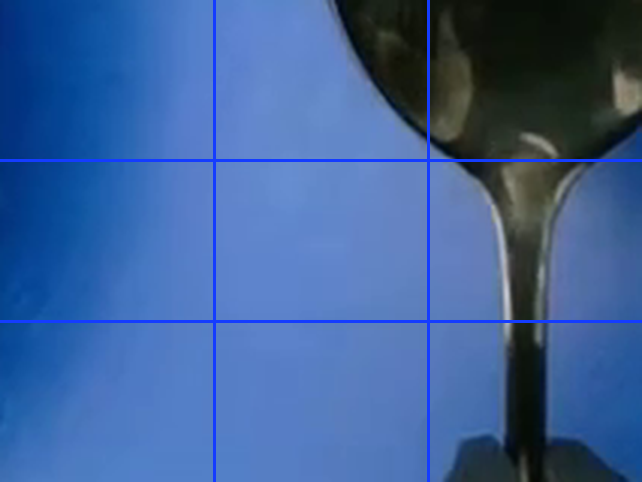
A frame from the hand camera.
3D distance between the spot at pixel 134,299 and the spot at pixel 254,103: 38 mm
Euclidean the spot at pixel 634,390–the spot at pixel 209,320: 66 mm
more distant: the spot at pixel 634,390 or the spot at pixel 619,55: The spot at pixel 634,390
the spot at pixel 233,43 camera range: 152 mm
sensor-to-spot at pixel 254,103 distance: 150 mm
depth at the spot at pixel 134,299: 161 mm
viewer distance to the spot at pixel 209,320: 154 mm
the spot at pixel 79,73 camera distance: 166 mm
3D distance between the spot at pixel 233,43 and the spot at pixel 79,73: 29 mm
